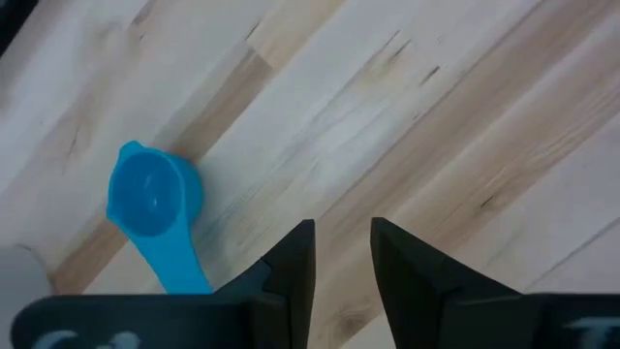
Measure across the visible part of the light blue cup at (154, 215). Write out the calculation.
Real size: about 10.0 cm
Opposite edges: (149, 147), (161, 286)
Apparent size = sqrt((161 - 149)^2 + (286 - 147)^2) = 140 px
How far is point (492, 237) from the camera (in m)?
0.199
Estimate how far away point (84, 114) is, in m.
0.280
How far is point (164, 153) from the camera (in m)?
0.219
